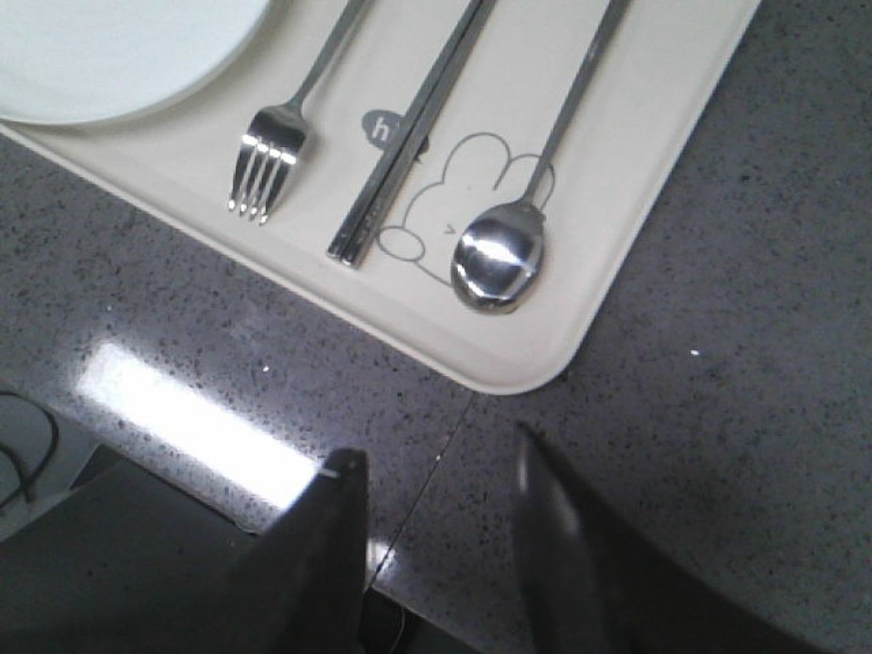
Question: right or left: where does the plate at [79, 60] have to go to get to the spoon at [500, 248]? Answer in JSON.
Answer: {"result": "right"}

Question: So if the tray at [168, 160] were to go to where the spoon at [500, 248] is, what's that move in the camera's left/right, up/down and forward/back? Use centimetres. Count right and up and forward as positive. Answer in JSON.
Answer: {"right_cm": 14.3, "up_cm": -4.0, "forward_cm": -1.8}

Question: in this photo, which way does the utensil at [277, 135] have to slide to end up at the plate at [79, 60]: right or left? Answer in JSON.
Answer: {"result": "left"}

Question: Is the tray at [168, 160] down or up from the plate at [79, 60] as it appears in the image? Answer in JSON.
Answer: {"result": "down"}

